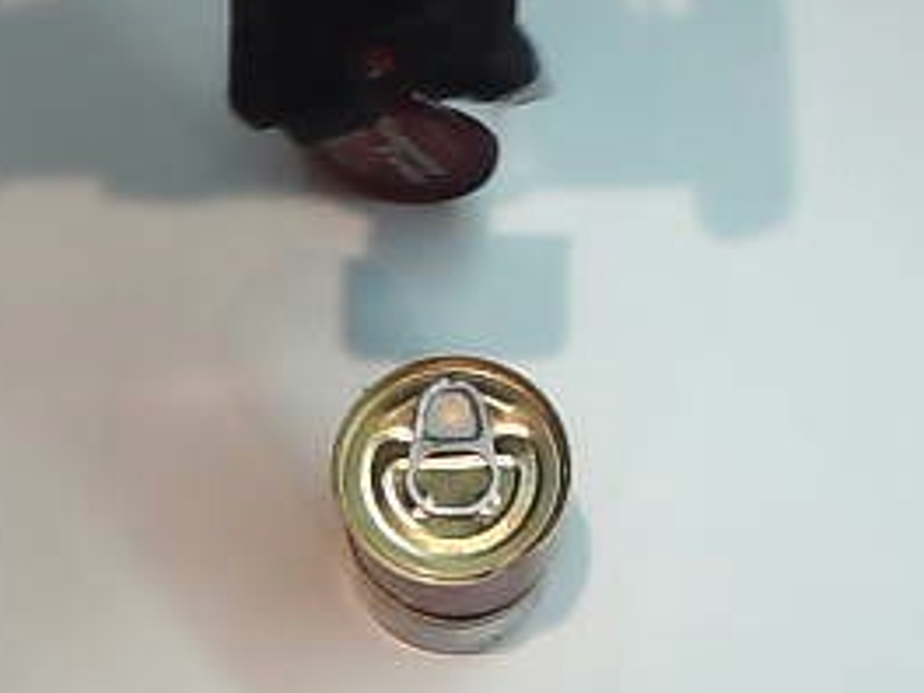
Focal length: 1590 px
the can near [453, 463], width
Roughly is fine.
5 centimeters.
